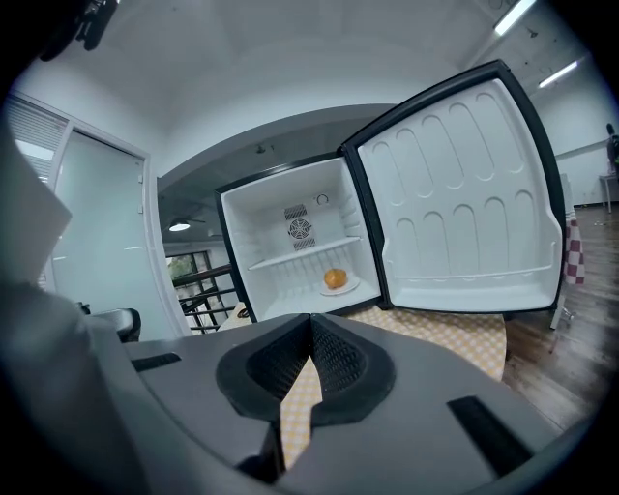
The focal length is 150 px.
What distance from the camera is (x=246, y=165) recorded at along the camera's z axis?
3.044 meters

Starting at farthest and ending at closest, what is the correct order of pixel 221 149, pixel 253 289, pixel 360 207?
1. pixel 221 149
2. pixel 253 289
3. pixel 360 207

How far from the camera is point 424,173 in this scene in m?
0.225

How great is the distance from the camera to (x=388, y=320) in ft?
1.115

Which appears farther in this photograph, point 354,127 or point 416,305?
point 354,127

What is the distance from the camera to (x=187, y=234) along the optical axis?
403.2 cm

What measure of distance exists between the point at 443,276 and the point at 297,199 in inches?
21.43

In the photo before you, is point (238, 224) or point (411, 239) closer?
point (411, 239)

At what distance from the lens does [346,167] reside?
14.87 inches

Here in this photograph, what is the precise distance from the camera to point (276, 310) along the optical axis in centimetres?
47.8

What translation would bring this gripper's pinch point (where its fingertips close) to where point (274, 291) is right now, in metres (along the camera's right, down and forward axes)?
(-0.146, 0.141, 0.477)

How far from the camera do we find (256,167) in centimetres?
323.5

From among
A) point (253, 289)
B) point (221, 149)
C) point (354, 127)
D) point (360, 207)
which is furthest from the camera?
point (354, 127)

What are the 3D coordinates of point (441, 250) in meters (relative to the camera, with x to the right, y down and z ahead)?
(0.266, 0.012, 0.239)

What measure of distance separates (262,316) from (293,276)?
0.229m

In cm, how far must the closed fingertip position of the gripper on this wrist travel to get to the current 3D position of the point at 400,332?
32.1

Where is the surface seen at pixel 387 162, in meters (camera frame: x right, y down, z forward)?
(0.167, -0.179, 0.274)

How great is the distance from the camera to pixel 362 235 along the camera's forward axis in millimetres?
408

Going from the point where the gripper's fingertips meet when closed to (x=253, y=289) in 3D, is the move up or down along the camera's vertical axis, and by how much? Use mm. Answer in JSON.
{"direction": "down", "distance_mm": 89}

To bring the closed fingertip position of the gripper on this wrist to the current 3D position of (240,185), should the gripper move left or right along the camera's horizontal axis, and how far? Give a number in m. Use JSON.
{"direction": "left", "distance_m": 0.198}

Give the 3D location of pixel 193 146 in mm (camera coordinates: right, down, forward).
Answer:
(-1224, -1032, 1112)

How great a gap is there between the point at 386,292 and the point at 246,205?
53.1 centimetres

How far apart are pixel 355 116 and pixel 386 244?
65.86 inches

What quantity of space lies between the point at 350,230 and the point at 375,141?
29.9cm

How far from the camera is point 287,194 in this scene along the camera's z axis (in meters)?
0.524

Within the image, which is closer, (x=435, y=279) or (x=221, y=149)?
(x=435, y=279)

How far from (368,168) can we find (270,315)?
0.508 metres
